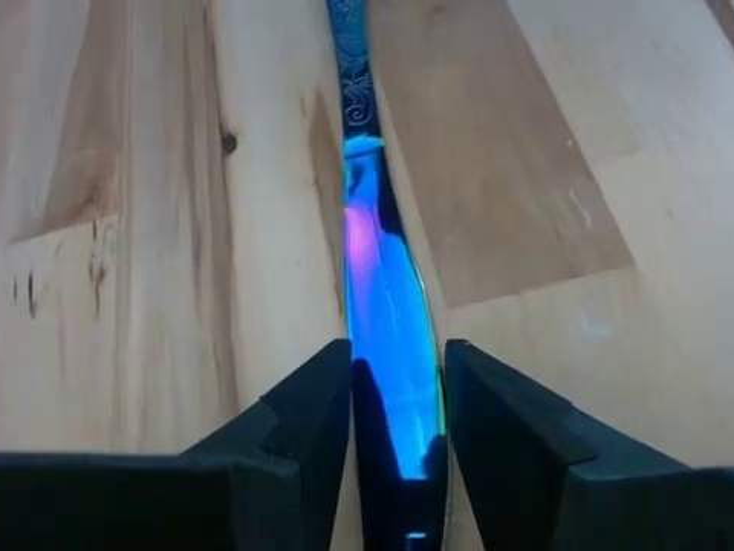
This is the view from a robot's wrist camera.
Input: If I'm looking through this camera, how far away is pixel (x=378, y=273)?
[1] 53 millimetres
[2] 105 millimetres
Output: 2
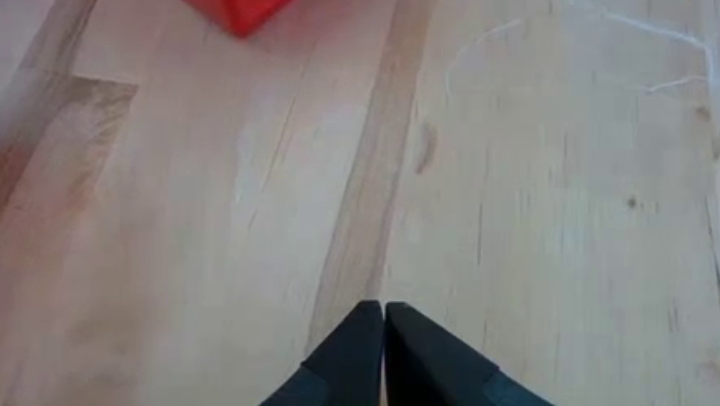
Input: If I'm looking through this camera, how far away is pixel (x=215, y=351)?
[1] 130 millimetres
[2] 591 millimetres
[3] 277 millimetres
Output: 1
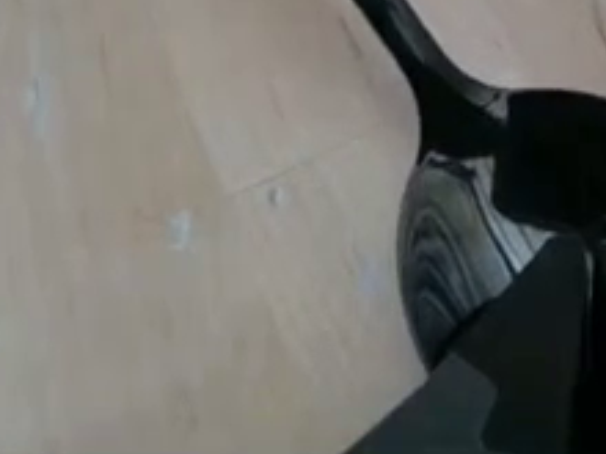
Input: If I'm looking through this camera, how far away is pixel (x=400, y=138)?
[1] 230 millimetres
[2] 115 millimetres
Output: 2
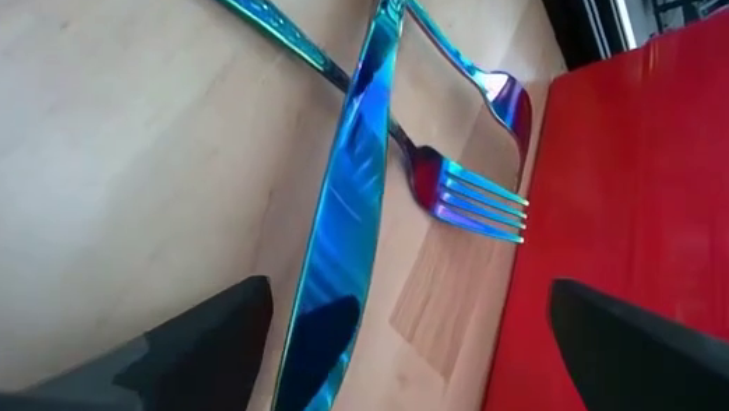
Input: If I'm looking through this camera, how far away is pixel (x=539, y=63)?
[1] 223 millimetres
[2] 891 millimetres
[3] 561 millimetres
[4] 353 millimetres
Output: 1
